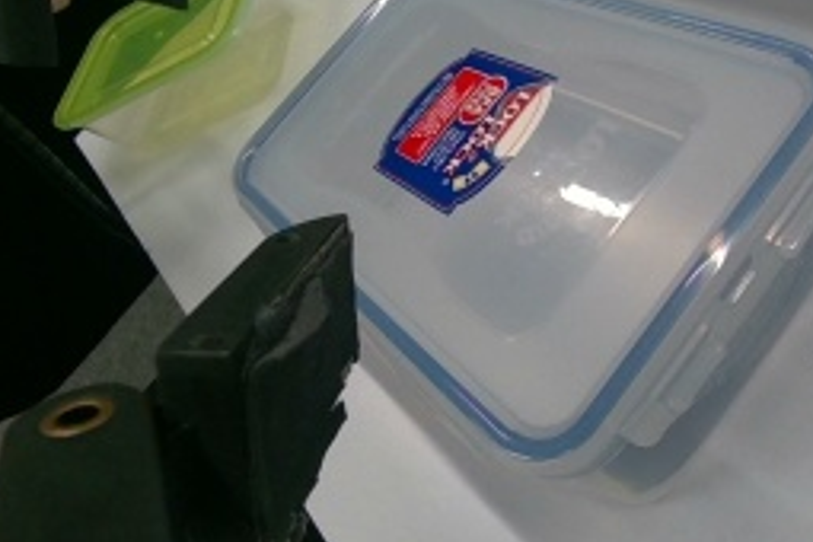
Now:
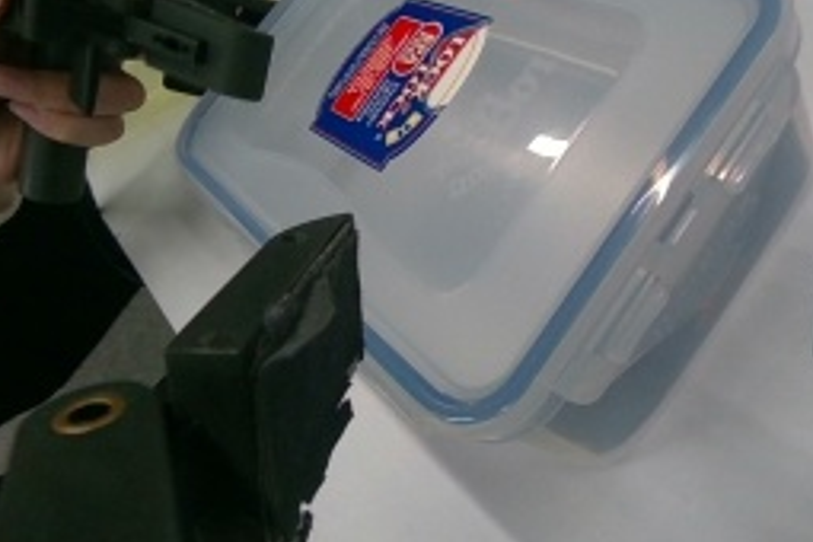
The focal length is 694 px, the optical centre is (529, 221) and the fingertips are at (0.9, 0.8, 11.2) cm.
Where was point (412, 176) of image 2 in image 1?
[480, 223]
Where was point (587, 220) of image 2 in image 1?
[652, 276]
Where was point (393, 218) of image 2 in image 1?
[462, 261]
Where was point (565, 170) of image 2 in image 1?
[631, 227]
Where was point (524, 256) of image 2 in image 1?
[591, 307]
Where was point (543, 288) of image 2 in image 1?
[611, 337]
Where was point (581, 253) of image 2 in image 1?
[647, 307]
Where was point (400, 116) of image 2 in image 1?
[466, 163]
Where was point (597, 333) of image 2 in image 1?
[662, 381]
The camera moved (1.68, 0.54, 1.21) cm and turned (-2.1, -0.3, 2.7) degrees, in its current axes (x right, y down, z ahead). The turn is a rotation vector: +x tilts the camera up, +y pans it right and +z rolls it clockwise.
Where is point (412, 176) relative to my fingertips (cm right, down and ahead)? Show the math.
In image 1: (480, 223)
Lens distortion: small
With the camera's turn undone = (480, 223) rotated by (2.1, 0.3, -2.7) degrees = (483, 200)
Shift in x = 483 - 412 = 71 px
Pixels from centre = 483 - 529 = -46 px
Depth = (focal length · move right - pixels from centre · move ahead) / shift = (694 · 1.68 - (-46) · 1.21) / 71 = (1165.92 - (-55.66)) / 71 = 1221.58 / 71 = 17.2 cm
Right of the camera = (x - centre x) · depth / focal length = (412 - 529) · 17.2 / 694 = -2.9 cm
Down from the camera = (y - centre y) · depth / focal length = (176 - 221) · 17.2 / 694 = -1.1 cm
Offset = (right, down, depth) - fingertips = (-2.9, -1.1, 17.2) - (0.9, 0.8, 11.2) = (-3.8, -1.9, 6.0) cm
Is that point where the fingertips would close? no
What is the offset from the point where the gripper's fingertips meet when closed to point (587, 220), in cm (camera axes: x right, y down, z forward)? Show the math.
In image 1: (652, 276)
Lens distortion: small
With the camera's turn undone = (652, 276) rotated by (2.1, 0.3, -2.7) degrees = (657, 245)
Shift in x = 657 - 587 = 70 px
Pixels from centre = 657 - 529 = 128 px
Depth = (focal length · move right - pixels from centre · move ahead) / shift = (694 · 1.68 - 128 · 1.21) / 70 = (1165.92 - 154.88) / 70 = 1011.04 / 70 = 14.4 cm
Right of the camera = (x - centre x) · depth / focal length = (587 - 529) · 14.4 / 694 = 1.2 cm
Down from the camera = (y - centre y) · depth / focal length = (220 - 221) · 14.4 / 694 = 0.0 cm
Offset = (right, down, depth) - fingertips = (1.2, 0.0, 14.4) - (0.9, 0.8, 11.2) = (0.3, -0.8, 3.2) cm
Is that point where the fingertips would close? no
